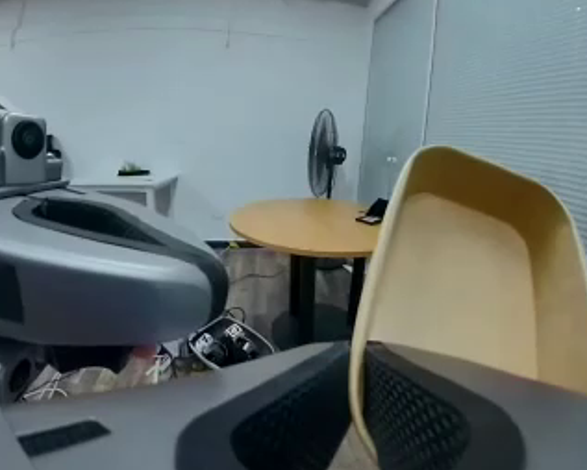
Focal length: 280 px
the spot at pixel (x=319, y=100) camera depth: 2.5 meters.
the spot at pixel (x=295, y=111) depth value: 2.6 meters.
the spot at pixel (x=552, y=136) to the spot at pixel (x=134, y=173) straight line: 3.1 meters.
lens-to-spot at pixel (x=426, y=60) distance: 1.3 meters.
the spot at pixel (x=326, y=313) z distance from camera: 1.9 meters.
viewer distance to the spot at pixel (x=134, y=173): 2.6 meters.
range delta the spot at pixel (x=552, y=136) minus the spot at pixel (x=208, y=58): -1.7 meters.
